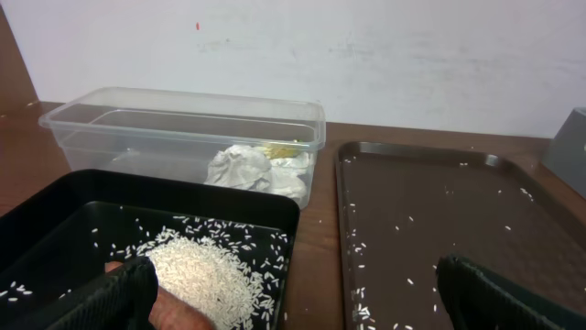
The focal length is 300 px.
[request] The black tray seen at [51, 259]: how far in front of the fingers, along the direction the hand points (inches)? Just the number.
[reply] 5.6
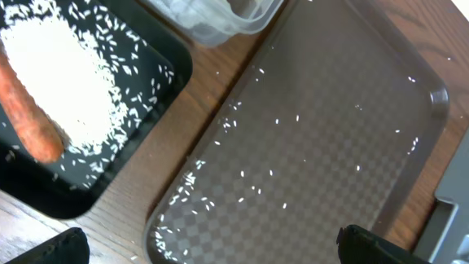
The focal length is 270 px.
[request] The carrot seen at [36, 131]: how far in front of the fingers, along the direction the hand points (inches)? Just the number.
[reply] 5.2
